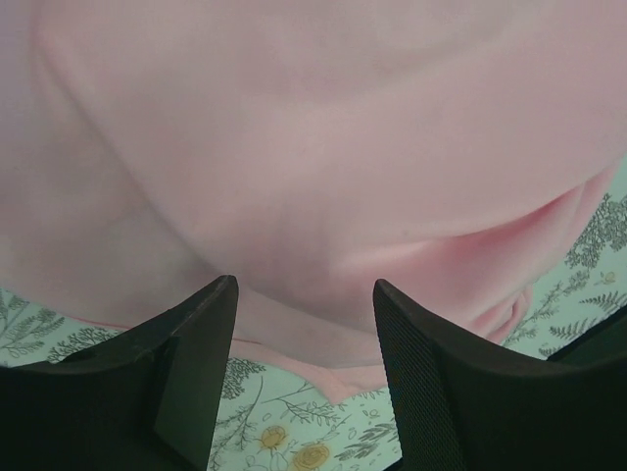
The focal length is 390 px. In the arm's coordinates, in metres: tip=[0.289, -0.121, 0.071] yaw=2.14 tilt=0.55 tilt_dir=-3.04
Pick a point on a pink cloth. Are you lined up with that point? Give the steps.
Pink cloth: pixel (310, 151)
Where the gripper would land: (274, 233)
Offset right in the picture ≈ 0.019 m
Offset up in the picture ≈ 0.040 m
Picture right, in the arm's axes = (cos(yaw), sin(yaw)) = (cos(2.14), sin(2.14)) = (-0.539, 0.842)
Picture up, in the arm's axes = (-sin(yaw), cos(yaw)) = (-0.842, -0.539)
Move = offset right × picture right + offset up × picture up = 0.019 × (-0.539, 0.842) + 0.040 × (-0.842, -0.539) = (-0.044, -0.006) m
New position = tip + move = (0.289, -0.121) + (-0.044, -0.006) = (0.245, -0.127) m
Distance to move = √((-0.044)² + (-0.006)²) = 0.044 m
Lined up (within 0.02 m)? 0.044 ≥ 0.02, so no
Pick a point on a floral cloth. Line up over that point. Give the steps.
Floral cloth: pixel (277, 426)
Where the gripper would land: (274, 233)
Offset right in the picture ≈ -0.002 m
Offset up in the picture ≈ -0.141 m
Picture right, in the arm's axes = (cos(yaw), sin(yaw)) = (cos(2.14), sin(2.14)) = (-0.539, 0.842)
Picture up, in the arm's axes = (-sin(yaw), cos(yaw)) = (-0.842, -0.539)
Move = offset right × picture right + offset up × picture up = -0.002 × (-0.539, 0.842) + (-0.141) × (-0.842, -0.539) = (0.120, 0.074) m
New position = tip + move = (0.289, -0.121) + (0.120, 0.074) = (0.409, -0.047) m
Distance to move = √(0.120² + 0.074²) = 0.141 m
Lined up before moving (within 0.02 m)? 0.141 ≥ 0.02, so no
